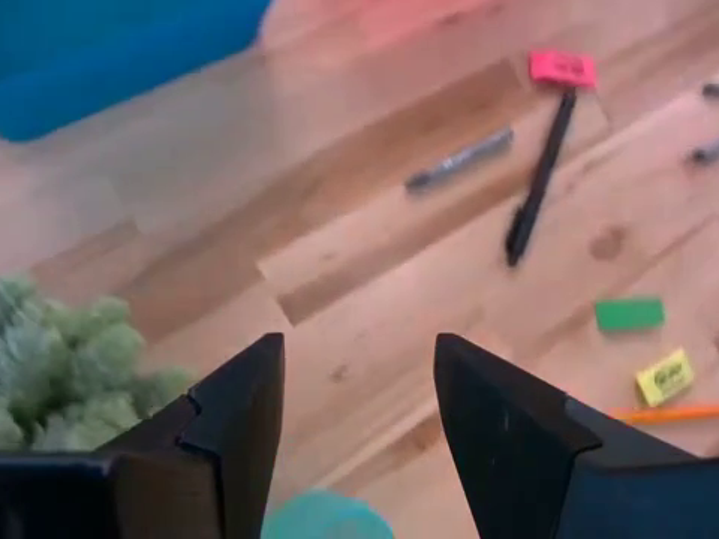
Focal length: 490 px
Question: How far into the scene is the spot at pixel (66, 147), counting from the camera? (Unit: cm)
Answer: Approximately 26.1 cm.

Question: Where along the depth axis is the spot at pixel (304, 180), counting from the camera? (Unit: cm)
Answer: Approximately 29.9 cm.

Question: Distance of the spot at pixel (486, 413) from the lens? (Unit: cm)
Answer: Approximately 8.2 cm.

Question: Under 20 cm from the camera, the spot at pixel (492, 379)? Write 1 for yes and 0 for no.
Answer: 1

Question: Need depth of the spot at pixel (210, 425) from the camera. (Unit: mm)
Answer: Approximately 63 mm.

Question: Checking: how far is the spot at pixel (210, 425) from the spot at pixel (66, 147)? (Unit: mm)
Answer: Approximately 262 mm.

